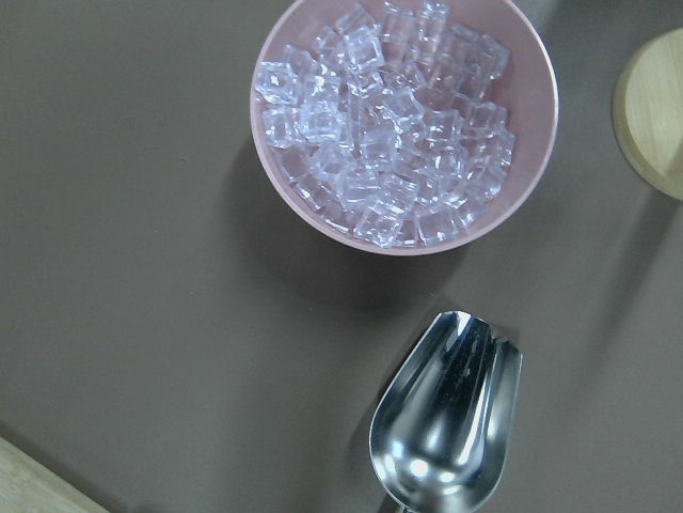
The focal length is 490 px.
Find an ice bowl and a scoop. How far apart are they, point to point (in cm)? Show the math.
Ice bowl: at (406, 118), depth ≈ 36.6 cm
Scoop: at (448, 416), depth ≈ 36.4 cm
Offset across the image ≈ 22.2 cm
Depth offset = 36.6 - 36.4 = 0.2 cm
Straight-line distance = √(offset across the image² + depth offset²) = √(22.2² + 0.2²) = 22.2 cm
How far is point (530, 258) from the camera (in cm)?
40.2
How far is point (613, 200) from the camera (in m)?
0.406
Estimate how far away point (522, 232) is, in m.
0.405
